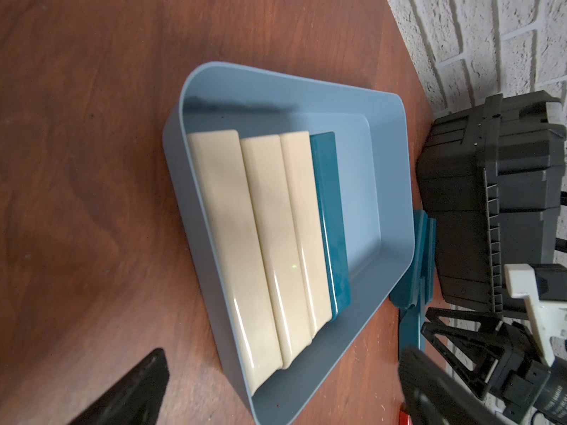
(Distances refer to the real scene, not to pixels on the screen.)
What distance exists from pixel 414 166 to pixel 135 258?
0.445 m

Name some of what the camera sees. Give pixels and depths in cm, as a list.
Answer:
- storage box (356, 166): 27.7 cm
- big black toolbox (484, 202): 38.0 cm

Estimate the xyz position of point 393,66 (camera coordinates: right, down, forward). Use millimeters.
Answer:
(166, -205, 358)

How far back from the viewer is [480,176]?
14.32 inches

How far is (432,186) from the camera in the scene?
16.74 inches

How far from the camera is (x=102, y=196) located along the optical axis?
11.1 centimetres

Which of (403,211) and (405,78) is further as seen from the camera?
(405,78)

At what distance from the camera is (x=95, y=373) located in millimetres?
108

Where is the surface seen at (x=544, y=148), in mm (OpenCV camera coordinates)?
(355, -82, 316)

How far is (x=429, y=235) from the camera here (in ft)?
1.269

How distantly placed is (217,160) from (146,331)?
90 millimetres

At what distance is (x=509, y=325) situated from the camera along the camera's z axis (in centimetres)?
29.0

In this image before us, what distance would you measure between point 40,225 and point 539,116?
23.24 inches

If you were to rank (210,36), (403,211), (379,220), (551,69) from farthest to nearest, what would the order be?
(551,69) → (379,220) → (403,211) → (210,36)

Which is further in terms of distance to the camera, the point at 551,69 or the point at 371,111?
the point at 551,69

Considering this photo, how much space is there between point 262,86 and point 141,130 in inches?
2.70

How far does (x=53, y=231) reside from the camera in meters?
0.100

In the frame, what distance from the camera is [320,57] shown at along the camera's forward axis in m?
0.230
